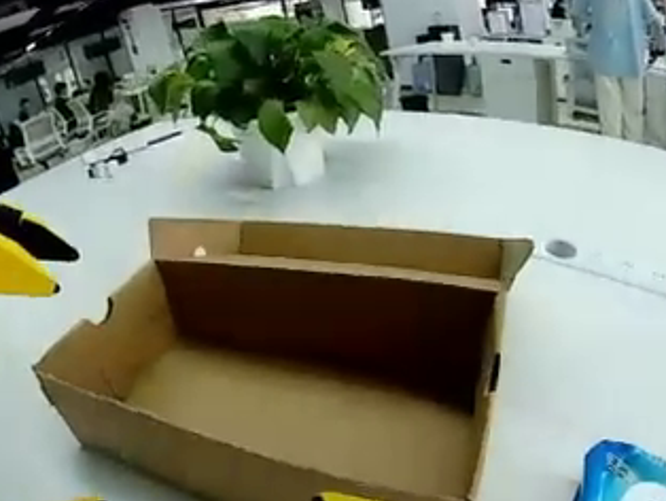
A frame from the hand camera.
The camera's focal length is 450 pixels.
Distance of the spot at column 272, row 52 from camera < 100 centimetres?
=> yes
Report the depth value at the spot at column 51, row 47.
=> approx. 498.3 centimetres
Find the depth of the spot at column 363, row 45.
=> approx. 68.1 centimetres
Work out how far the spot at column 501, row 92 is from the camera's viewpoint.
=> approx. 282.9 centimetres
Does the spot at column 440, row 417 appear closer to the camera than the spot at column 206, row 385 in this picture?
=> yes
